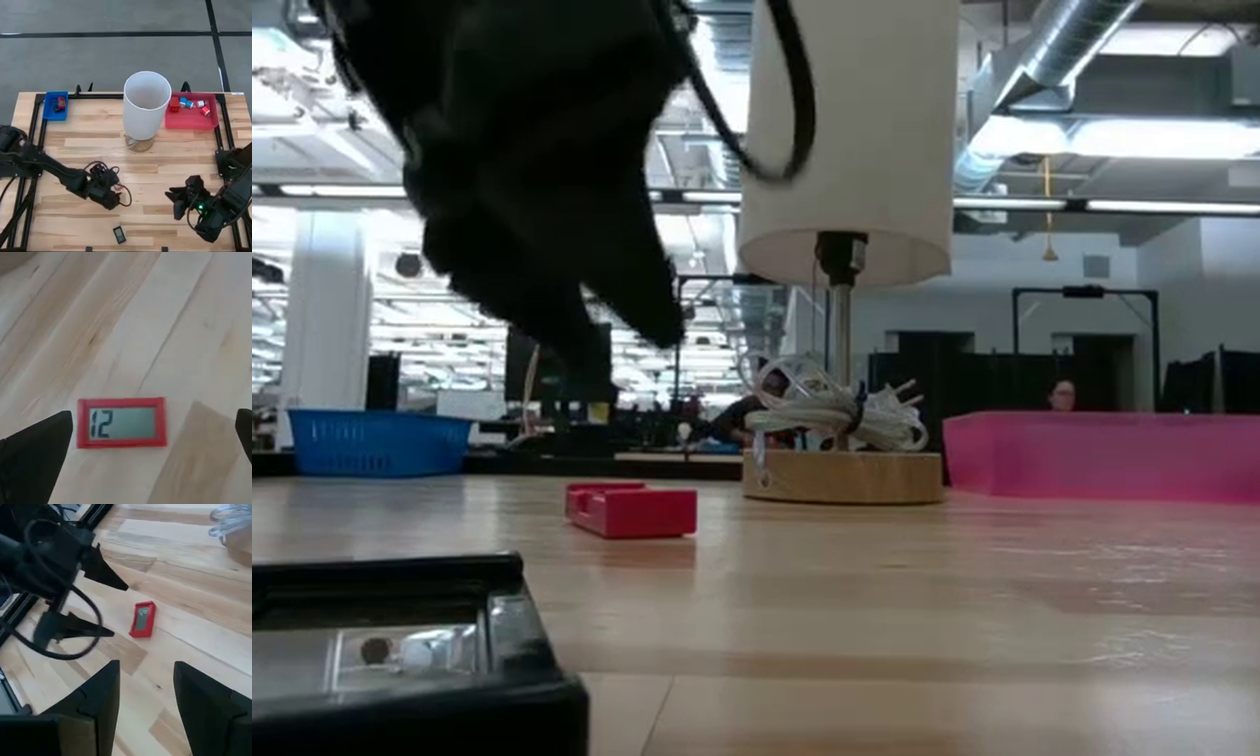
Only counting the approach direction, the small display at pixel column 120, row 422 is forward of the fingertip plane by five centimetres.
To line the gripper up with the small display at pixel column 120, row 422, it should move two centimetres left and three centimetres down.
